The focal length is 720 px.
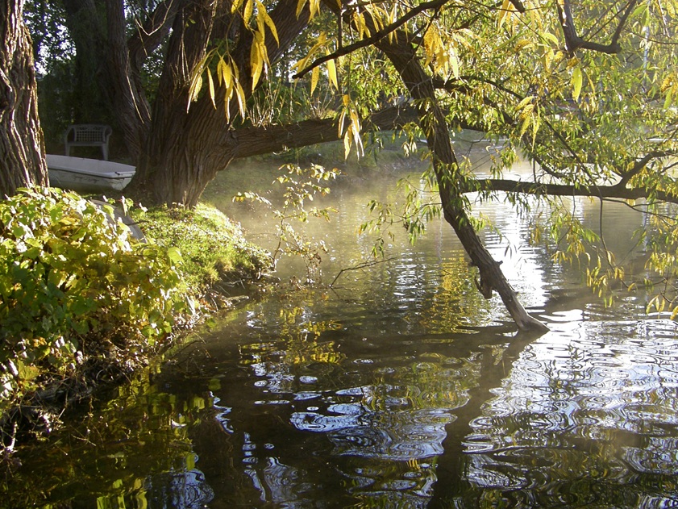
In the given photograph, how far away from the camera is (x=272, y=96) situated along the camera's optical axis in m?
9.34

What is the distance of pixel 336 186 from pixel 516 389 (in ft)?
57.2

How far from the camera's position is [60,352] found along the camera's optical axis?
5.27 metres

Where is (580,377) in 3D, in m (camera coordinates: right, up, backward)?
(2.16, -1.10, -6.34)

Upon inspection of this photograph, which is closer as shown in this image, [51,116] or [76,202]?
[76,202]

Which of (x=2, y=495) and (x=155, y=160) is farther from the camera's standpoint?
(x=155, y=160)

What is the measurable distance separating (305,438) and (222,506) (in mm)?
1110

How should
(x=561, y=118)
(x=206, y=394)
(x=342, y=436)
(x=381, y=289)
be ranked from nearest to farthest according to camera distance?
1. (x=342, y=436)
2. (x=206, y=394)
3. (x=561, y=118)
4. (x=381, y=289)

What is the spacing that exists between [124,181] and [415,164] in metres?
14.0

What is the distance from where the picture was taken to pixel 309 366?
6.86 m

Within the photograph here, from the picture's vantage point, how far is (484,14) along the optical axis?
5999 millimetres

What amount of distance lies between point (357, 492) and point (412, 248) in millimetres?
10373

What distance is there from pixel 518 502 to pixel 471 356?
304cm

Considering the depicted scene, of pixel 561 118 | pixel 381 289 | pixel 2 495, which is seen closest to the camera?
pixel 2 495

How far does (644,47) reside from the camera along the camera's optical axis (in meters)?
4.49

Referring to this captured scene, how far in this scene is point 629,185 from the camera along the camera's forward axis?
328 inches

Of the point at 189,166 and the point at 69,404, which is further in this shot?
the point at 189,166

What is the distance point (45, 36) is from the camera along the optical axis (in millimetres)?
19075

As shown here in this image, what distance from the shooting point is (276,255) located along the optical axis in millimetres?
12440

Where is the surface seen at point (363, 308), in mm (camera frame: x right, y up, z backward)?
(327, -696, -9266)

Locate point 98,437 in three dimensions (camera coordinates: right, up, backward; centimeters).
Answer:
(-171, -131, -523)

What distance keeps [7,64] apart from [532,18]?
14.3 ft

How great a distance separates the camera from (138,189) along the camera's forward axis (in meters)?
11.5
